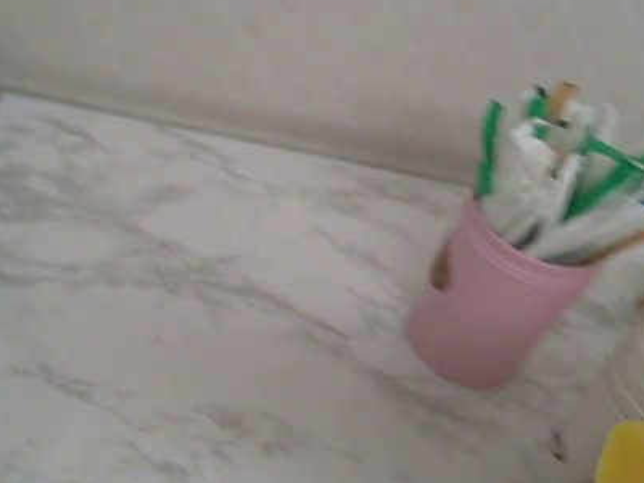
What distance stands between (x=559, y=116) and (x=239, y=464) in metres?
0.330

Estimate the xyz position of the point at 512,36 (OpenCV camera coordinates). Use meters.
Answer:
(0.182, -0.197, 0.619)

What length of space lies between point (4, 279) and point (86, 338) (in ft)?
0.306

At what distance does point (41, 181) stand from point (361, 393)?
366 millimetres

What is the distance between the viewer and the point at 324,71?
662mm

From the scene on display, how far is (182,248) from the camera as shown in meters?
0.575

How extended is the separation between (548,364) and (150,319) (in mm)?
353

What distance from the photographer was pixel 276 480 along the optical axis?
44.5 centimetres

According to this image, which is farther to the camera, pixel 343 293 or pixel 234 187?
pixel 234 187

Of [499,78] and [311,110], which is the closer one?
[499,78]

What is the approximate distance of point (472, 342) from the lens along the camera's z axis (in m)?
0.502

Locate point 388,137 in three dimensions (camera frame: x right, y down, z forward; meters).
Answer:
(0.074, -0.116, 0.718)

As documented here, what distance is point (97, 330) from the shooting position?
496 mm

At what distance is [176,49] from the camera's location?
65.4 cm

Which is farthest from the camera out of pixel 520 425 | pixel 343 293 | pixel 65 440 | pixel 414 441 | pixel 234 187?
pixel 234 187

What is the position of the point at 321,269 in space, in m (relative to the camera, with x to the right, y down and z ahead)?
(-0.002, 0.027, 0.593)

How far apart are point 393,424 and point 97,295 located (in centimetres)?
26.7

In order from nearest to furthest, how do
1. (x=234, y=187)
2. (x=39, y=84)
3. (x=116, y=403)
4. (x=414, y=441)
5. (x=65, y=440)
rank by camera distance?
(x=65, y=440), (x=116, y=403), (x=414, y=441), (x=234, y=187), (x=39, y=84)

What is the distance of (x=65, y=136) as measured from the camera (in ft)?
2.119

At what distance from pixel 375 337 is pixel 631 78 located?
369mm

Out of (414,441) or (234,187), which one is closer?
(414,441)

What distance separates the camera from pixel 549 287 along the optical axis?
1.451 ft

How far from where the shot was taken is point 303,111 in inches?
27.61
